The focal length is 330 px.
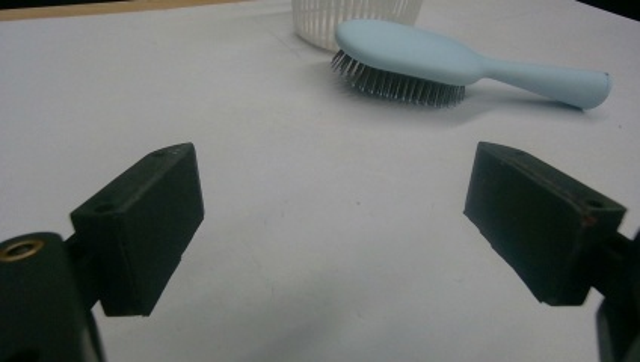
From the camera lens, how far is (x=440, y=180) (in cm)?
19.9

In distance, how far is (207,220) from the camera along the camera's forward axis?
16.1 centimetres

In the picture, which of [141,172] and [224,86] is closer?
[141,172]

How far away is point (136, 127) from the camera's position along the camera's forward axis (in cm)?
20.5

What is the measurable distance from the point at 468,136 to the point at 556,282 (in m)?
0.181

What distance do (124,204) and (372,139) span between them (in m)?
0.175

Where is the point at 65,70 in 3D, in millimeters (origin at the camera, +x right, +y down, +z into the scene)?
(-190, -83, 243)

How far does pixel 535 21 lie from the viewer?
0.441m

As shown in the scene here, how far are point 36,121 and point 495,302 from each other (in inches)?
10.77

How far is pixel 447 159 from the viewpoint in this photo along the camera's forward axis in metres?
0.213

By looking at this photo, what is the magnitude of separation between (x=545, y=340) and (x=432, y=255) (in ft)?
0.181

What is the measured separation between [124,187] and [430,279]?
0.430ft

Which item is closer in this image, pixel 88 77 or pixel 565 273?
pixel 565 273

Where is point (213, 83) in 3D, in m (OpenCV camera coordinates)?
(-0.081, -0.075, 0.251)

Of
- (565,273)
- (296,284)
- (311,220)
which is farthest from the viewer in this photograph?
(311,220)

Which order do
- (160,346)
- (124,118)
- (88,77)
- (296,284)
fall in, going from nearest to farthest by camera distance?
(160,346) < (296,284) < (124,118) < (88,77)

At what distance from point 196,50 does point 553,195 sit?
0.964 feet

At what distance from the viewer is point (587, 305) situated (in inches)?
5.77

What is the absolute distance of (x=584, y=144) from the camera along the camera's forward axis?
242 mm

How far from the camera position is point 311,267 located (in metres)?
0.149

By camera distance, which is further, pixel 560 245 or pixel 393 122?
pixel 393 122

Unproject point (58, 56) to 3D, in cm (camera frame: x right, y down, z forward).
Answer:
(-20.6, -9.8, 25.6)

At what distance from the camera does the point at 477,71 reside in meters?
0.243
